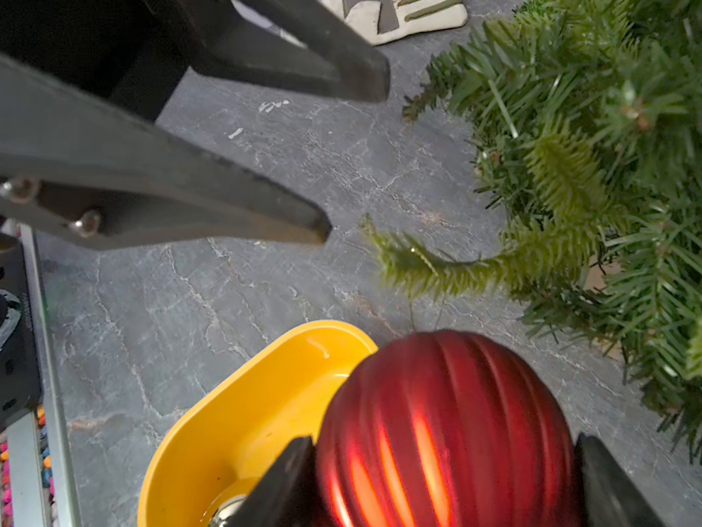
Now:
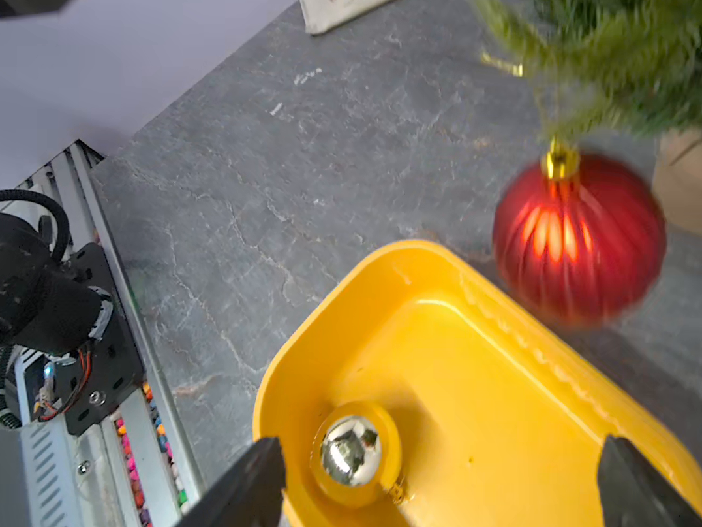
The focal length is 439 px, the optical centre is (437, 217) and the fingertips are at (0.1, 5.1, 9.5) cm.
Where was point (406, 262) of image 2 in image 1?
[327, 339]
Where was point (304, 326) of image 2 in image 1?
[214, 393]
